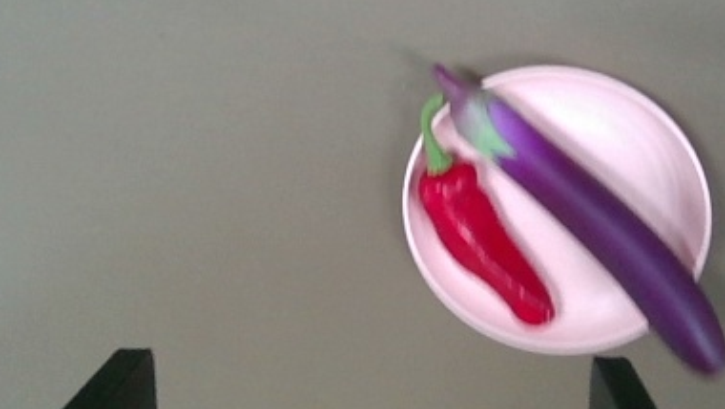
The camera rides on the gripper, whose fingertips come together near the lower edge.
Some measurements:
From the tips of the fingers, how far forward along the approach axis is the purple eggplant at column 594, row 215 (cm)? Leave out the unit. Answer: 27.6
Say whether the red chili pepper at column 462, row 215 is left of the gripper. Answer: No
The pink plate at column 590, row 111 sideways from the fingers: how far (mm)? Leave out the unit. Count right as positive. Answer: 120
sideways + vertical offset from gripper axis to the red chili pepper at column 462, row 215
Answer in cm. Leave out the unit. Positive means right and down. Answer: 3.8, 2.8
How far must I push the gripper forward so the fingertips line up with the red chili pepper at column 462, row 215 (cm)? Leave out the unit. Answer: 31.9
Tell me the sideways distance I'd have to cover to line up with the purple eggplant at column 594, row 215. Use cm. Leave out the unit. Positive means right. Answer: 11.4
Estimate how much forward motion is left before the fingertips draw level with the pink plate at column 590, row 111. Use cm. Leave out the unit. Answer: 31.9
